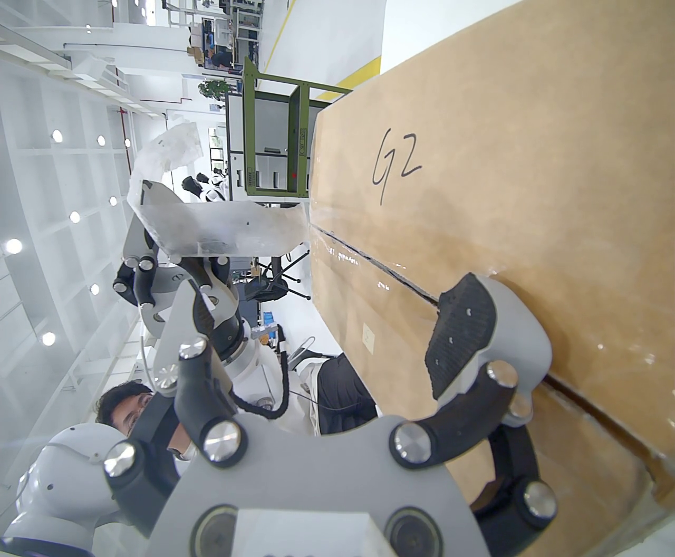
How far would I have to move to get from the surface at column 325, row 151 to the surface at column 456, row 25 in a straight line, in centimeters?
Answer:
22.3 cm
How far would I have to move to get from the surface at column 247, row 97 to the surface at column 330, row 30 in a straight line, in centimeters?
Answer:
139.9 cm
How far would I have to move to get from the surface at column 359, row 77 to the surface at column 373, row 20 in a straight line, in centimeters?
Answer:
32.0 cm
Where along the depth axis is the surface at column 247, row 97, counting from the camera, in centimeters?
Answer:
133.7 cm
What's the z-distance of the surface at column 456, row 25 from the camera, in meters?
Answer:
0.261 m
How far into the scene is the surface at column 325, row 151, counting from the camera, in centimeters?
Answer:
24.9 cm
